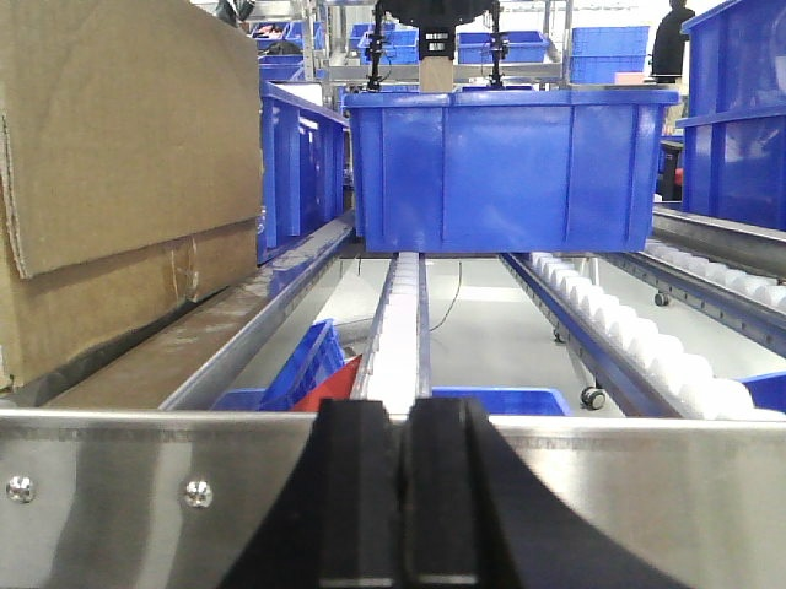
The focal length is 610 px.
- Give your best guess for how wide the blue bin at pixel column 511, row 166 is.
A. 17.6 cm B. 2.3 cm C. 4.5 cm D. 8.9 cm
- A
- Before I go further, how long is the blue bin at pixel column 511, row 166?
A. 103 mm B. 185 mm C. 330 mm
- C
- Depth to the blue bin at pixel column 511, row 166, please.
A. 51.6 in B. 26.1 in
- B
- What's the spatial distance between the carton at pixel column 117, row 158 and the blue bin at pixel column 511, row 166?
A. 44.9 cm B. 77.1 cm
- A
